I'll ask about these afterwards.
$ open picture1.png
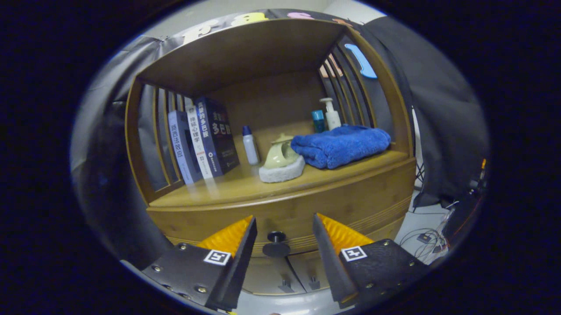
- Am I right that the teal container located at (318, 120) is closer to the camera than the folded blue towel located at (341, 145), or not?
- No.
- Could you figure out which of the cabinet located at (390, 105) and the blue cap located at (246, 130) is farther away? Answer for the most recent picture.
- The blue cap.
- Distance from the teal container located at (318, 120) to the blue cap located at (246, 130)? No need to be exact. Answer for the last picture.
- 23 centimeters.
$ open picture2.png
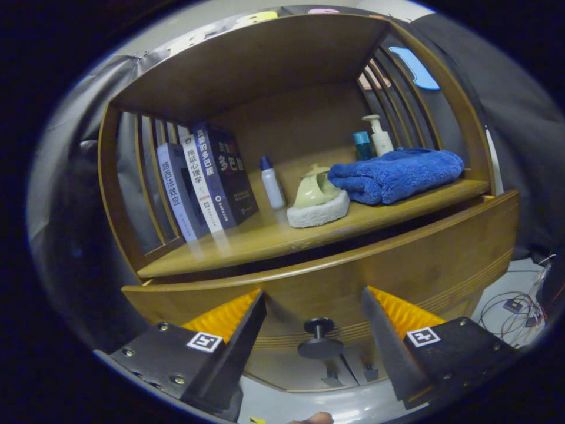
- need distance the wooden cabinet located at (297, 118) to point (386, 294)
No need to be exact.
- 52 centimeters.
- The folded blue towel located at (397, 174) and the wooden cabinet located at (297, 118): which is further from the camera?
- The wooden cabinet.
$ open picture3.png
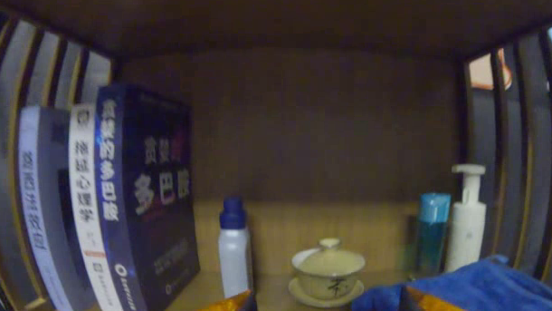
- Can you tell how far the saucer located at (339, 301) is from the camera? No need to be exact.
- 27 centimeters.
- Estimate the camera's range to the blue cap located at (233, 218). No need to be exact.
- 31 centimeters.
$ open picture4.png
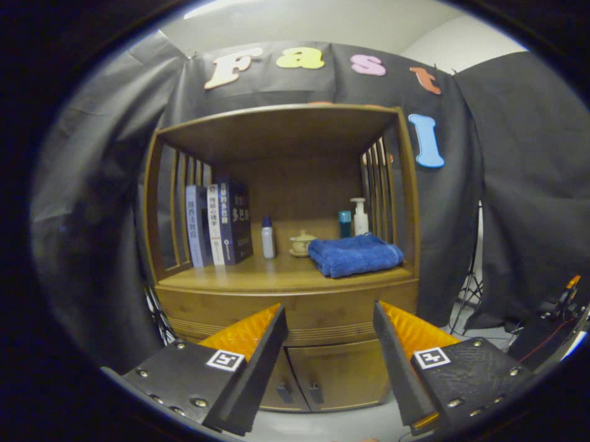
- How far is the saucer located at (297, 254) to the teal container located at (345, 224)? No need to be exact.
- 17 centimeters.
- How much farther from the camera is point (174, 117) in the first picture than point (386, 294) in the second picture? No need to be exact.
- 20 centimeters.
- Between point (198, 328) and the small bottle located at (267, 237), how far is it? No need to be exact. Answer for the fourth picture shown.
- 35 centimeters.
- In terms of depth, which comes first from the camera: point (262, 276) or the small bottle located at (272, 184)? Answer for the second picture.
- Point (262, 276).
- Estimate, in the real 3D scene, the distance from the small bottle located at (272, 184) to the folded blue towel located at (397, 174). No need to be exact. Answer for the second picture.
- 29 centimeters.
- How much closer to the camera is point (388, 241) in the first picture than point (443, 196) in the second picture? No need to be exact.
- 10 centimeters.
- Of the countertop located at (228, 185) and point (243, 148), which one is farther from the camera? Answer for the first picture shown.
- Point (243, 148).
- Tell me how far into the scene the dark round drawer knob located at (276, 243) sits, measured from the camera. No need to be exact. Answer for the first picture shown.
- 16 centimeters.
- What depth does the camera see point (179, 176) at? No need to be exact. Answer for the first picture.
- 34 centimeters.
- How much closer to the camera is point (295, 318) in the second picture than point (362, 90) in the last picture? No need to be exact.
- 54 centimeters.
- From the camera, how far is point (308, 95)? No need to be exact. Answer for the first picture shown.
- 49 centimeters.
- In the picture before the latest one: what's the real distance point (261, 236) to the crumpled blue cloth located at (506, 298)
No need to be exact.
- 31 centimeters.
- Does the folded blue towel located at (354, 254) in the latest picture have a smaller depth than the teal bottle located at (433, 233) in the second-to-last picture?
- No.
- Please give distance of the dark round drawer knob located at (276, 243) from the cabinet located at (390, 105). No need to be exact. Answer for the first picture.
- 33 centimeters.
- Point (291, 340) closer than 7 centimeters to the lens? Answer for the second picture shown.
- No.
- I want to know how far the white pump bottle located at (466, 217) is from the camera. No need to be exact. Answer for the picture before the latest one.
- 29 centimeters.
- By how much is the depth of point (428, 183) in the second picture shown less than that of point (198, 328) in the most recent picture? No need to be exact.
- 16 centimeters.
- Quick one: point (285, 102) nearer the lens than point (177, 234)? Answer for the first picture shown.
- No.
